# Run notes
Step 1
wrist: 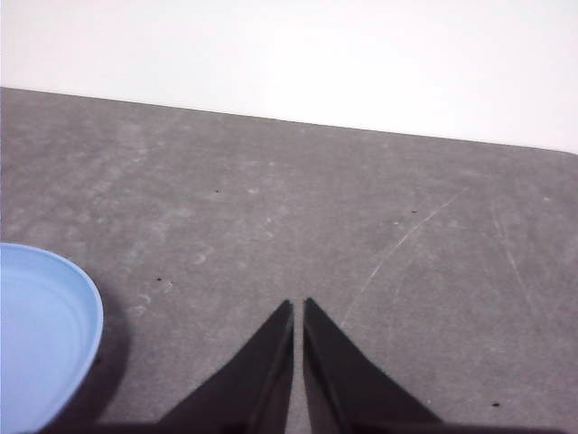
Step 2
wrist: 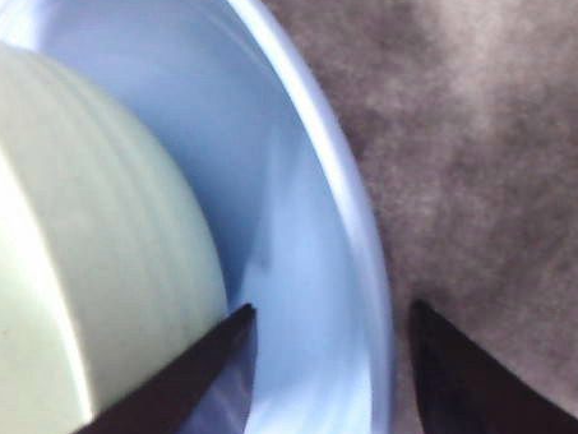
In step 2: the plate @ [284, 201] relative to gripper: 0.5 inches left, 0.9 inches up, 0.5 inches forward.
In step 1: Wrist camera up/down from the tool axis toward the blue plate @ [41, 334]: Down.
